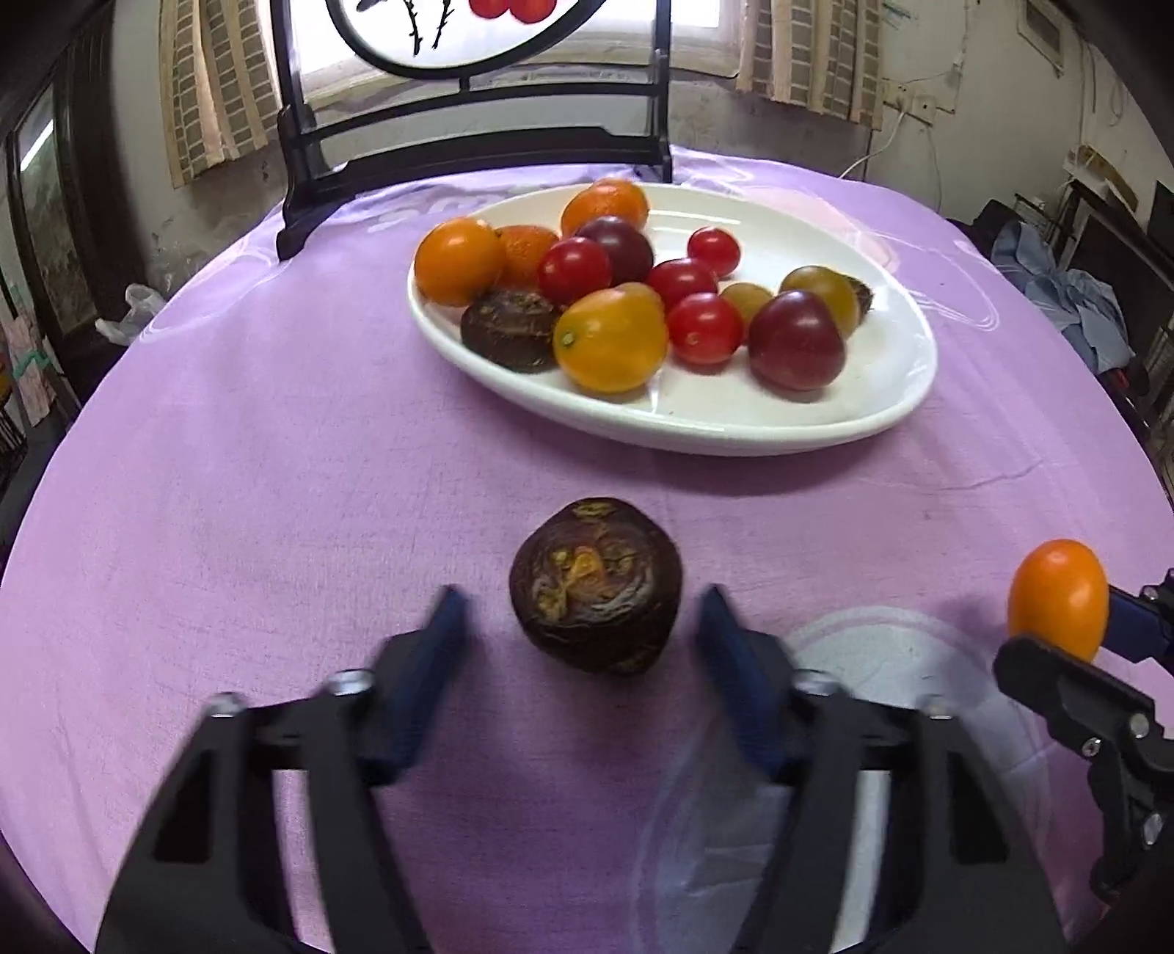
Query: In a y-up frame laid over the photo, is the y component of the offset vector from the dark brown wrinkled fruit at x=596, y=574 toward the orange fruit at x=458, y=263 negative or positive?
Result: positive
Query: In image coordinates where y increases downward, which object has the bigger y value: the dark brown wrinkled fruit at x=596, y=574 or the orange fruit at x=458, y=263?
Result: the dark brown wrinkled fruit
